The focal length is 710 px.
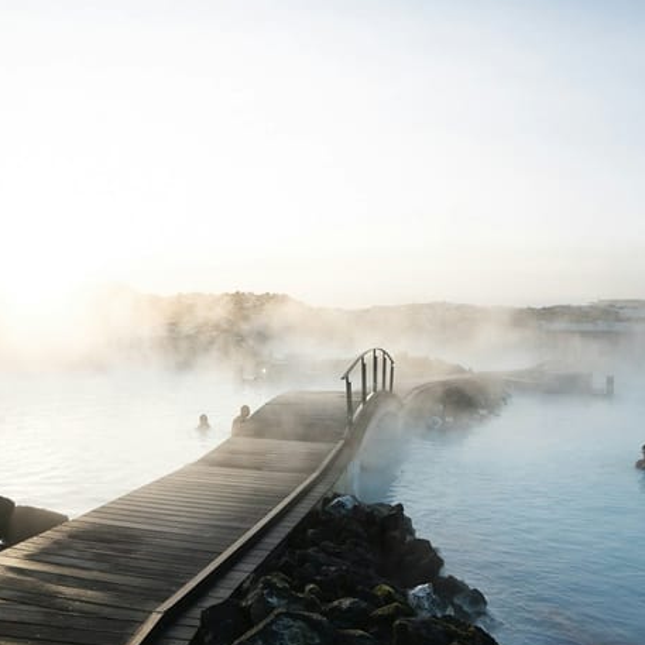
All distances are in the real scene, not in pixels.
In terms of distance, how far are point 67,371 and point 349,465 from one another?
34.2 metres

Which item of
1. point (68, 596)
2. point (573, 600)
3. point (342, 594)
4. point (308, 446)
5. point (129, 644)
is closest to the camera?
point (129, 644)

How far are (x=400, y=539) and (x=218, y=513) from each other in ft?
8.18

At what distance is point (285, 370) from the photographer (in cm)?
3679

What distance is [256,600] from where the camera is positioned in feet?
16.1

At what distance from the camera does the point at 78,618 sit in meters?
4.65

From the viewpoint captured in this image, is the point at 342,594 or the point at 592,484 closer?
the point at 342,594

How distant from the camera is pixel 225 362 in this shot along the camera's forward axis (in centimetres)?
4608

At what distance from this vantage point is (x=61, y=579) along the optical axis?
17.7 ft

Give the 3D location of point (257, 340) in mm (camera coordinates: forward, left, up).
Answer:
(52994, 4901, -1423)

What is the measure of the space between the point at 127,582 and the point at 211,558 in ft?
3.02

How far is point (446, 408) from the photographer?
82.1 ft

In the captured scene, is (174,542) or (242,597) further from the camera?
(174,542)

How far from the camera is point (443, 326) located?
69.1 metres

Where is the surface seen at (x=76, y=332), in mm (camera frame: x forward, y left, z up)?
(54194, 19098, -802)

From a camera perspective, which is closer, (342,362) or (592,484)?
(592,484)

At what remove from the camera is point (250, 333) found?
54.3 metres

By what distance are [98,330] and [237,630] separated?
173 feet

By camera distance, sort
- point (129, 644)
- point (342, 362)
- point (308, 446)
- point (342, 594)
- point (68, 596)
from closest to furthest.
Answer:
point (129, 644), point (68, 596), point (342, 594), point (308, 446), point (342, 362)

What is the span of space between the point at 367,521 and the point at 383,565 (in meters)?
0.73

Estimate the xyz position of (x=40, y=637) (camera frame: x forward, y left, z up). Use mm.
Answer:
(4337, 1789, -1997)

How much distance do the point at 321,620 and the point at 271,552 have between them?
2011mm

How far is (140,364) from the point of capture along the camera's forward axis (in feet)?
150
